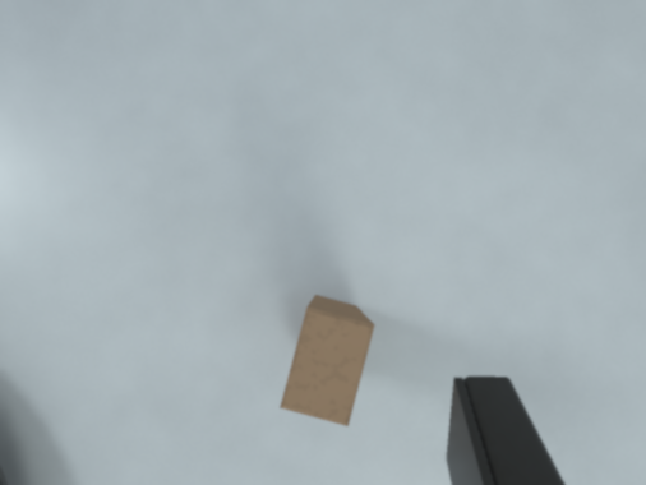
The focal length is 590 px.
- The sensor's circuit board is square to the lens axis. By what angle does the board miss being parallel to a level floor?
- roughly 3°
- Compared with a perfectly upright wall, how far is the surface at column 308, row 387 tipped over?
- roughly 90°
